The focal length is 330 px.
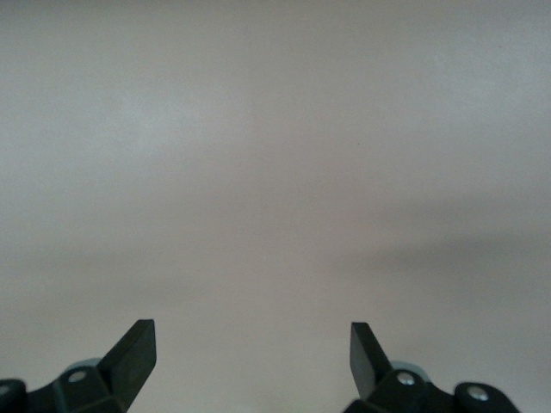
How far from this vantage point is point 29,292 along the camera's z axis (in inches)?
23.63

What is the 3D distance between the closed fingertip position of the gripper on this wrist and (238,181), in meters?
0.399

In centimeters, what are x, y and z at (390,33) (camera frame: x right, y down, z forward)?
(16.8, -26.1, 49.2)

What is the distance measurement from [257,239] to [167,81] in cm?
29.2

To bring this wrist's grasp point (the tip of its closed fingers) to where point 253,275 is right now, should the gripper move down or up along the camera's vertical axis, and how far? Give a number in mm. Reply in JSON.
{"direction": "down", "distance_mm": 57}

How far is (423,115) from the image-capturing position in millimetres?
510

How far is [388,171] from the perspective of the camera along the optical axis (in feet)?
1.732

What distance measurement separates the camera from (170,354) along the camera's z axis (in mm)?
608

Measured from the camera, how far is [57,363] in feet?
2.047

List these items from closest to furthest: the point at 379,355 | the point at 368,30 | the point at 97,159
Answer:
the point at 379,355
the point at 368,30
the point at 97,159

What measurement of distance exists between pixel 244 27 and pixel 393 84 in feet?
0.799

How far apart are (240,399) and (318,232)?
35.1cm

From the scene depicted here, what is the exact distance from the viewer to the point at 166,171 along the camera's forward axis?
54.9 centimetres

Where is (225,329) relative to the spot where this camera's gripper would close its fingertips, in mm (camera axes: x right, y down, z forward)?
(-83, 158, 429)

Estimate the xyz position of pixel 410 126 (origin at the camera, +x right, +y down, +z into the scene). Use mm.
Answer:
(205, -127, 514)

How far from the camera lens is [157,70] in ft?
1.707

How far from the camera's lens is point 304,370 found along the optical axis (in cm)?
59.8

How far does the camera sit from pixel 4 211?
575 millimetres

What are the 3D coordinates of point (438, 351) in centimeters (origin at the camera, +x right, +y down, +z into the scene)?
(28.0, 25.0, 57.4)

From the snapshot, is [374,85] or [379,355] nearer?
[379,355]

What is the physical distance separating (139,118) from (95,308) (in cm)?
35.0

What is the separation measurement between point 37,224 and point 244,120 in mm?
408

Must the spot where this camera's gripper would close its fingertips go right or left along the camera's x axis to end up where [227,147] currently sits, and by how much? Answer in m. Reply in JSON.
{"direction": "left", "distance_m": 0.069}

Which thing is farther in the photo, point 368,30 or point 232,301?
point 232,301

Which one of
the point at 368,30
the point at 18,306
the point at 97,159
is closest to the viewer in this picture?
the point at 368,30

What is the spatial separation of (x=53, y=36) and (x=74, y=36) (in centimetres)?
3.3

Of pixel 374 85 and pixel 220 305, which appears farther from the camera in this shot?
pixel 220 305
